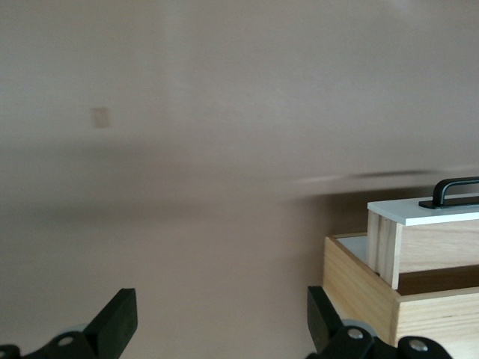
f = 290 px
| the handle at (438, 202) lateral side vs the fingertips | right |
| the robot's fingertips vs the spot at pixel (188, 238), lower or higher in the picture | lower |
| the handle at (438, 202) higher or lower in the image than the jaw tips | higher |
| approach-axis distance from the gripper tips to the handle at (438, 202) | 0.22 meters |
